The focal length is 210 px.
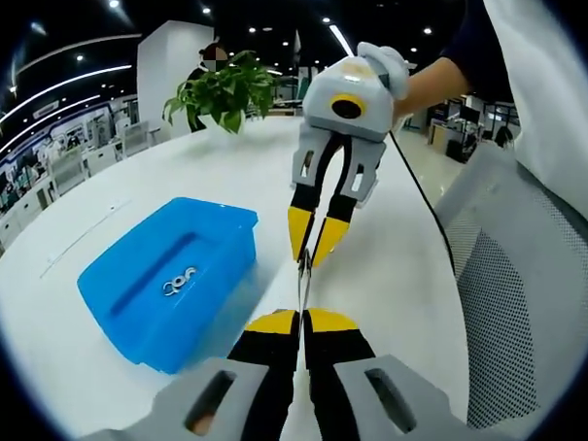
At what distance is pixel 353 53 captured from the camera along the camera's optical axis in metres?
3.792

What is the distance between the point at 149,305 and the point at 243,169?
37.0 centimetres

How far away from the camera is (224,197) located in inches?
13.27

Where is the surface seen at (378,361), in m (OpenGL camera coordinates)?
(0.028, -0.048, -0.053)

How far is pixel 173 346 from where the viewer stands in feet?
0.336

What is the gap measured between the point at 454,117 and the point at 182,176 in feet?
22.068

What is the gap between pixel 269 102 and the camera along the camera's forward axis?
2.023 ft

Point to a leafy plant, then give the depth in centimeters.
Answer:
[223,92], 49.8 centimeters

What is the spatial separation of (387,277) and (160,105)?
349.1 cm

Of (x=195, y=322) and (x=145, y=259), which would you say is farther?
(x=145, y=259)

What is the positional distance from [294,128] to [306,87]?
3.621 ft

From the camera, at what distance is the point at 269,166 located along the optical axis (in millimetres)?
470

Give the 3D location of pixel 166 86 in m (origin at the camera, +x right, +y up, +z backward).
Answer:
(-1.892, 1.949, -2.096)

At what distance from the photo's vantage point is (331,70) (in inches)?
4.58

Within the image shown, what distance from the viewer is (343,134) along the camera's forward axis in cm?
17.7

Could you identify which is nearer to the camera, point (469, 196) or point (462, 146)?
point (469, 196)

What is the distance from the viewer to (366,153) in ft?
0.561

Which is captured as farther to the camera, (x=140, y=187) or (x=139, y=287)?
(x=140, y=187)
